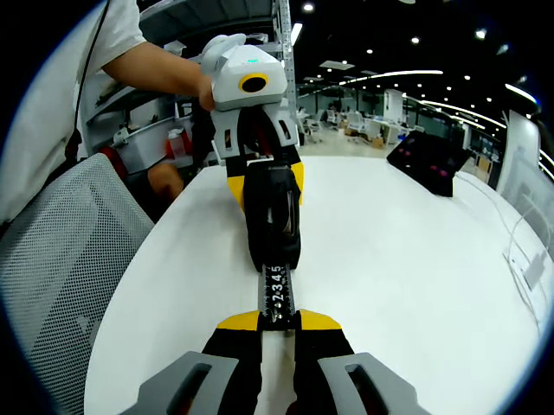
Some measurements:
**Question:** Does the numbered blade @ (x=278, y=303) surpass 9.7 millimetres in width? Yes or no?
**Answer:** yes

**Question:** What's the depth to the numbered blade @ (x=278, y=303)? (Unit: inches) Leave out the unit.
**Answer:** 5

